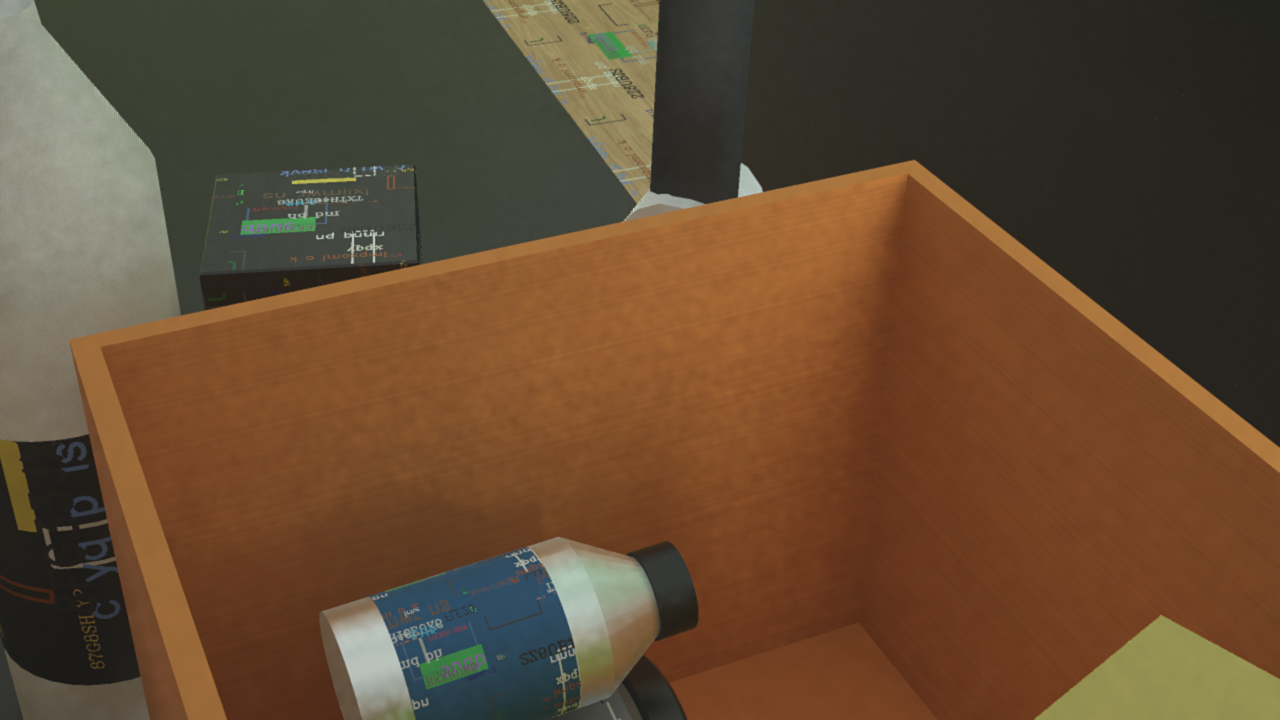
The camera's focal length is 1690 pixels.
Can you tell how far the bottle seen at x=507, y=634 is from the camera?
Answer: 0.509 m
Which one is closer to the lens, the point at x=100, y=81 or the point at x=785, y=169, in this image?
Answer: The point at x=100, y=81
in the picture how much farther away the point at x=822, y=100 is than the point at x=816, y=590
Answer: 0.843 m
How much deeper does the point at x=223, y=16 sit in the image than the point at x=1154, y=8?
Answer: 0.228 m
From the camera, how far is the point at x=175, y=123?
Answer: 1.136 m
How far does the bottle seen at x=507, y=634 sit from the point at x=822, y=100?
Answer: 1.109 m
